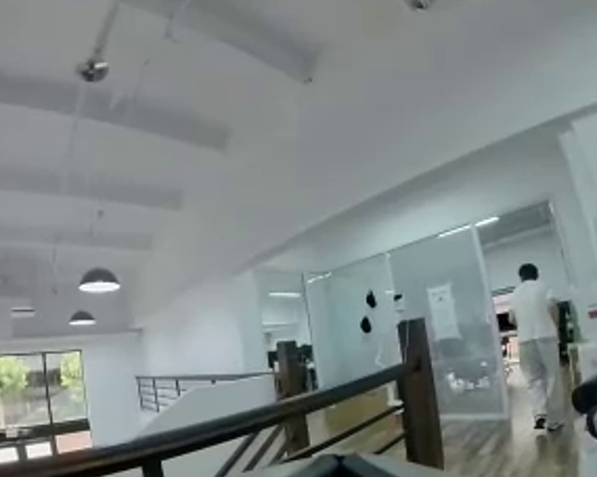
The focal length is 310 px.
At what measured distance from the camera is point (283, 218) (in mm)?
3042

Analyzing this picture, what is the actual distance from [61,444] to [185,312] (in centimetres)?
459.5

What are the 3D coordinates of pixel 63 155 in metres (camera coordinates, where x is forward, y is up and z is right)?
(3.527, 1.110, -2.866)

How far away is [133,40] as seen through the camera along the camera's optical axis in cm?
247.6

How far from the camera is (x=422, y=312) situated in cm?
391.1

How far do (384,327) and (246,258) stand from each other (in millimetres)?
2189

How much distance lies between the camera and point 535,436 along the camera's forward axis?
2.153m

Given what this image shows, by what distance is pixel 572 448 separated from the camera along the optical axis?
1669mm

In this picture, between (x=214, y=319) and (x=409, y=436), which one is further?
(x=214, y=319)

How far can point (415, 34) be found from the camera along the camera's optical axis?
224.0cm

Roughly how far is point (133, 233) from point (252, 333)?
3.186 metres

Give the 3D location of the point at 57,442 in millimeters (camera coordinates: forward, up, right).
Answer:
(5100, -4078, -5375)

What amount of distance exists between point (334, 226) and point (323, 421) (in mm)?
3049

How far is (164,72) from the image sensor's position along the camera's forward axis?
288.8 centimetres

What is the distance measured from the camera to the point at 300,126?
308.2 centimetres

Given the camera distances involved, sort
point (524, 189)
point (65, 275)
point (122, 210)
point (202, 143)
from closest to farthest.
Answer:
point (524, 189)
point (202, 143)
point (122, 210)
point (65, 275)

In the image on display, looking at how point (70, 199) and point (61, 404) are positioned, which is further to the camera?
point (61, 404)

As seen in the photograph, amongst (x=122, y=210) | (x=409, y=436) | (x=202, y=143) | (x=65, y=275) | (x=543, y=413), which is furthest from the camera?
(x=65, y=275)

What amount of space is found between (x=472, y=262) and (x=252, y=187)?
2761 millimetres

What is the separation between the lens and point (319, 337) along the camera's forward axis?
4616mm

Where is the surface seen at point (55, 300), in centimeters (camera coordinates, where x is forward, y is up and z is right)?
(567.0, -105.5, -501.9)

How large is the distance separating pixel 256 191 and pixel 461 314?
9.355 ft

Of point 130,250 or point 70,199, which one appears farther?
point 130,250
